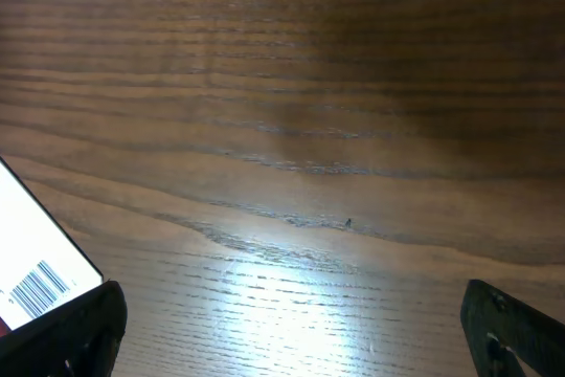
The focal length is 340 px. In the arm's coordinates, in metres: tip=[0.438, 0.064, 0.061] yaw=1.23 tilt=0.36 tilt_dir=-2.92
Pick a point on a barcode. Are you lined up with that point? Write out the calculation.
Barcode: pixel (41, 288)
Where the gripper would land: (317, 242)
Error right in the picture ~ -0.160 m
Error up in the picture ~ -0.037 m
Picture right, in the arm's axes = (cos(yaw), sin(yaw)) = (cos(1.23), sin(1.23)) = (0.334, 0.942)
Picture up, in the arm's axes = (-sin(yaw), cos(yaw)) = (-0.942, 0.334)
Move = error right * picture right + error up * picture up = -0.160 * (0.334, 0.942) + (-0.037) * (-0.942, 0.334) = (-0.019, -0.163) m
New position = tip + move = (0.438, 0.064) + (-0.019, -0.163) = (0.419, -0.099) m
Distance to move = sqrt((-0.019)**2 + (-0.163)**2) = 0.164 m
Lined up (within 0.02 m)? 0.164 >= 0.02, so no
